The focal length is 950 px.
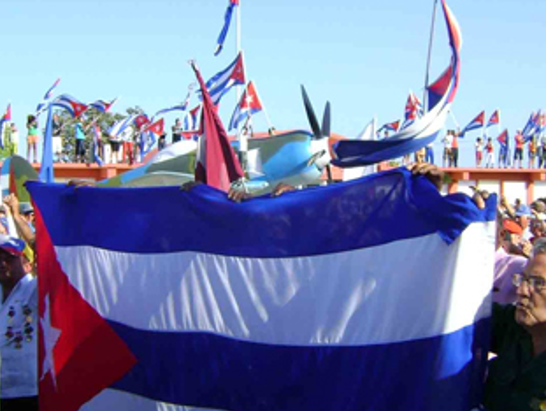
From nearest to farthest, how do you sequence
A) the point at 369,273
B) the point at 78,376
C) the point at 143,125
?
the point at 369,273 < the point at 78,376 < the point at 143,125

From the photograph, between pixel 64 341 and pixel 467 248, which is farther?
pixel 64 341

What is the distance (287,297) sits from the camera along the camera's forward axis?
430 cm

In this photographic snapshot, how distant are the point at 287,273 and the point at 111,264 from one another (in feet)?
5.05

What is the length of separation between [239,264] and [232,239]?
141 mm

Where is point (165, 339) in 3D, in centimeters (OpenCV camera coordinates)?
(-56, 70, 499)

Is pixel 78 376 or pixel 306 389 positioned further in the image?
pixel 78 376

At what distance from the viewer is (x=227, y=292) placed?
15.2 ft

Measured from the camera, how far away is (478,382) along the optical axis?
3.57 m

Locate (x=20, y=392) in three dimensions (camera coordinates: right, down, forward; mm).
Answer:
(-1591, 1179, 6084)

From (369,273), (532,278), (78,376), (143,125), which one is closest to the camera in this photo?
(532,278)

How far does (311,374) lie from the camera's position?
4111 mm

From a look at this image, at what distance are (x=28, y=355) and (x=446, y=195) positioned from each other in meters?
3.44

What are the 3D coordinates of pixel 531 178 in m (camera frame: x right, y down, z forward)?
(11.38, -1.20, 41.52)

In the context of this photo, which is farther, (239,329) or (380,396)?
(239,329)

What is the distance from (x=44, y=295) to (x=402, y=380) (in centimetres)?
296

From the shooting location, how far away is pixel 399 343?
3.75 metres

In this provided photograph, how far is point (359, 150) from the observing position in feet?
14.9

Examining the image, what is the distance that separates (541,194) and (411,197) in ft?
128

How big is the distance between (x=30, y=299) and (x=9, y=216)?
1871 mm

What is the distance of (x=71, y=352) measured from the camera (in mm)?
5651

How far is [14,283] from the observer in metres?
6.44

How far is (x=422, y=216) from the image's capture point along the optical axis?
3737mm
